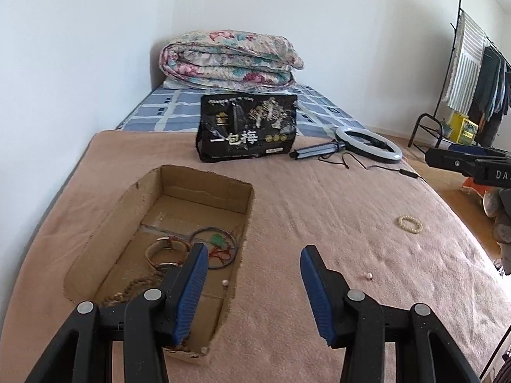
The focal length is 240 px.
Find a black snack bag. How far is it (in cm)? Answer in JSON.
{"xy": [246, 132], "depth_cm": 52.0}
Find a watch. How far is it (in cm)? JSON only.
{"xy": [166, 252], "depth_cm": 30.0}
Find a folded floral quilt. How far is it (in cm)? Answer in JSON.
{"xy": [228, 58], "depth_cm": 105.5}
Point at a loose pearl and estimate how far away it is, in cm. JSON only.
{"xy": [368, 275], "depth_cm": 30.8}
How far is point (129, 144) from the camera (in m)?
0.529
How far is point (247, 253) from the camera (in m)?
0.330
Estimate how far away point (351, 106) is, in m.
1.812
